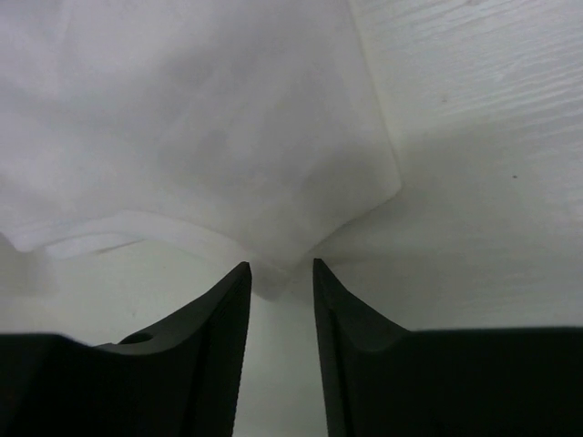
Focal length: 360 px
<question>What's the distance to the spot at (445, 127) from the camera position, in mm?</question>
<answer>114 mm</answer>
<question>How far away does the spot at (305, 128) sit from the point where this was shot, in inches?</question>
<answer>5.3 in</answer>
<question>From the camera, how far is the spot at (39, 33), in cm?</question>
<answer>17.2 cm</answer>
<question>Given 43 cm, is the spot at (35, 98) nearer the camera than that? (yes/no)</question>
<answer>yes</answer>
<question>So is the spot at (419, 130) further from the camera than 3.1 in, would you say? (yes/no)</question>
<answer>yes</answer>
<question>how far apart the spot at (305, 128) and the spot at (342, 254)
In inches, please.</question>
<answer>2.0 in</answer>
